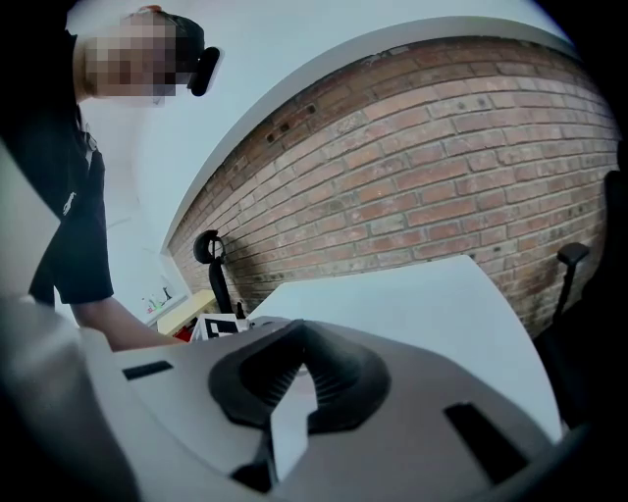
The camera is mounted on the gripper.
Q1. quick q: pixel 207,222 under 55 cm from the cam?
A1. nope

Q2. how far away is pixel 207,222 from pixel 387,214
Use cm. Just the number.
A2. 104.4

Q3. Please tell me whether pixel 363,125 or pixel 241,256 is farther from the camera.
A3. pixel 241,256

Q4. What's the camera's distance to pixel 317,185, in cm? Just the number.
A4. 49.8

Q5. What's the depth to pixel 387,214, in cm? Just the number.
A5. 43.7

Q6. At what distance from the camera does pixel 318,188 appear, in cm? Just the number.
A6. 50.1

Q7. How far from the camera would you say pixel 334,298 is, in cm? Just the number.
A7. 48.5

